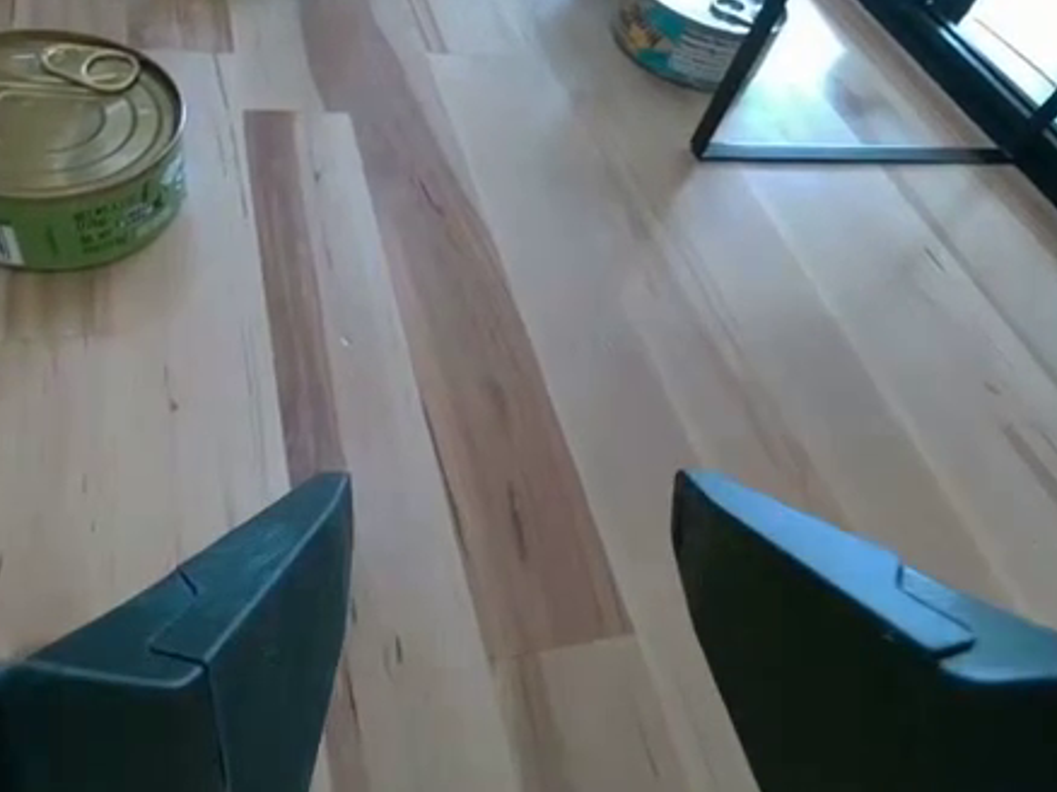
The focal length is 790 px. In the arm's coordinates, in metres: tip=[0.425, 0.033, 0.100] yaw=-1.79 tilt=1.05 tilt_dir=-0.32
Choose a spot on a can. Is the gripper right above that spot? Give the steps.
Can: at (34, 114)
Going straight down, the gripper lands at: (412, 716)
Offset right in the picture ≈ -0.132 m
Offset up in the picture ≈ 0.161 m
Picture right, in the arm's axes = (cos(yaw), sin(yaw)) = (cos(-1.79), sin(-1.79)) = (-0.217, -0.976)
Picture up, in the arm's axes = (-sin(yaw), cos(yaw)) = (0.976, -0.217)
Move = offset right × picture right + offset up × picture up = -0.132 × (-0.217, -0.976) + 0.161 × (0.976, -0.217) = (0.186, 0.094) m
Target = tip + move = (0.425, 0.033) + (0.186, 0.094) = (0.611, 0.127) m
Length of the move = √(0.186² + 0.094²) = 0.208 m
Lined up (within 0.02 m)? 0.208 ≥ 0.02, so no
